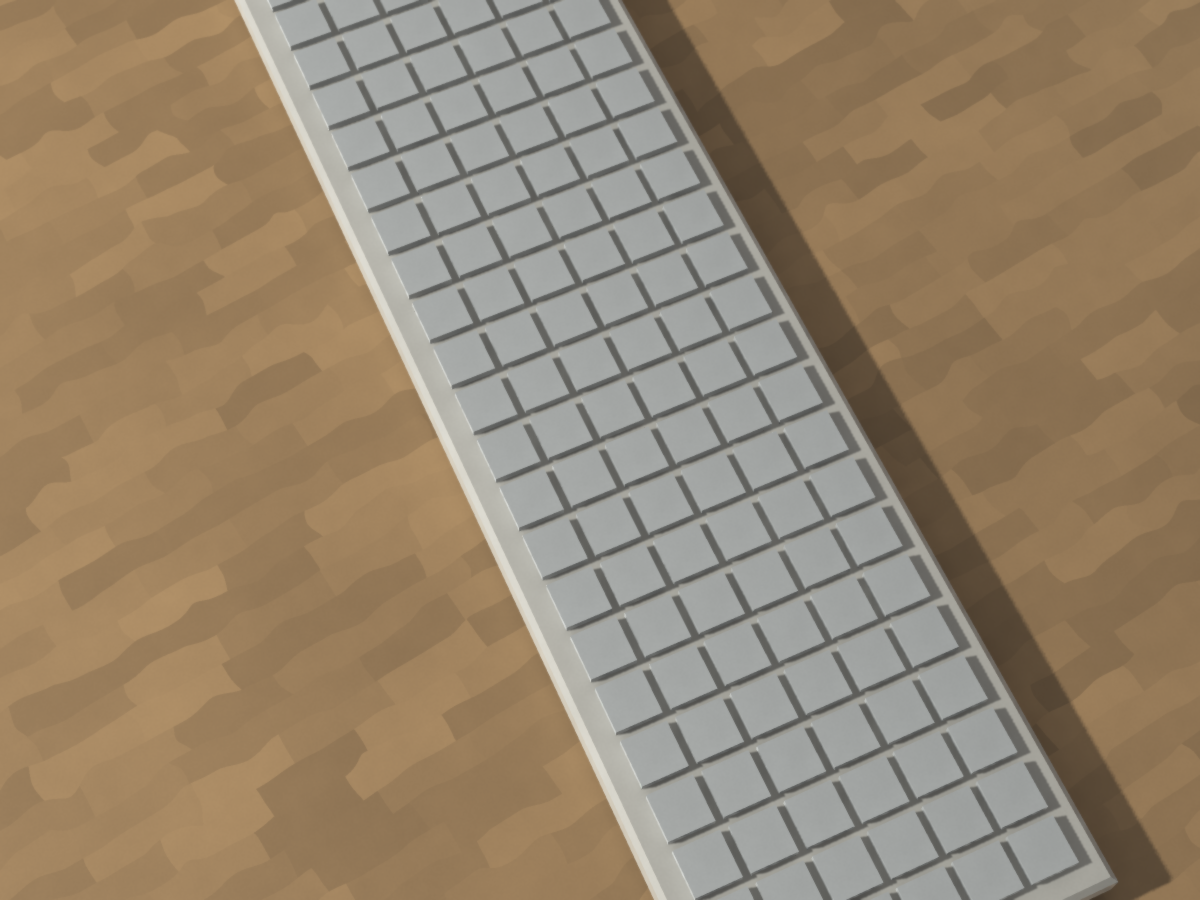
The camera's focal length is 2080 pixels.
distance from camera to the keyboard at column 667, row 464 = 27.1 in
distance from point column 134, row 842 to the keyboard at column 667, row 464 = 8.2 in
camera range to point column 849, row 616 = 26.2 in
camera range to point column 770, row 760 = 25.4 in
